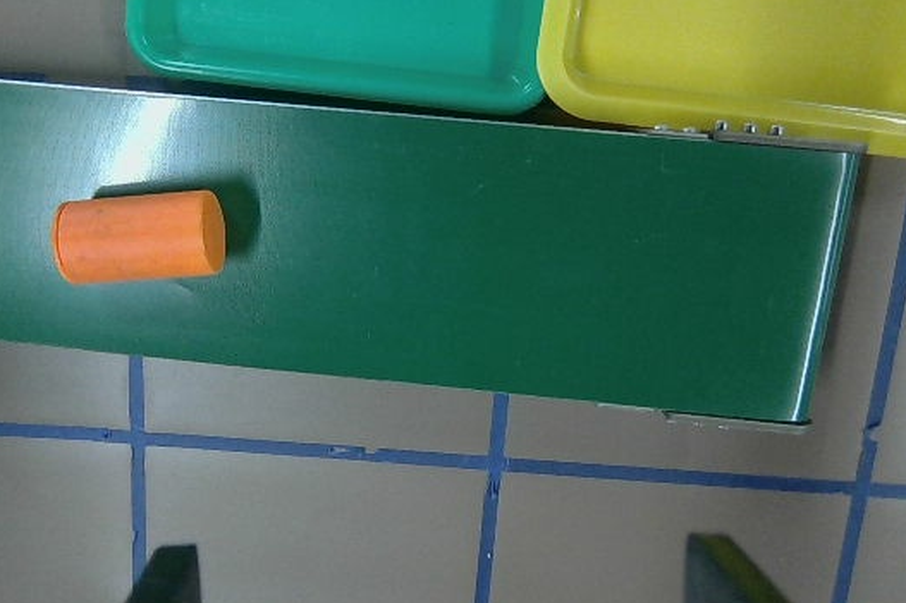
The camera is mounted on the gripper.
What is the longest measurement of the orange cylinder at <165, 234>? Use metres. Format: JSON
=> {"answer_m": 0.089}
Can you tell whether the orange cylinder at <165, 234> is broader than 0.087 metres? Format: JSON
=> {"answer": false}
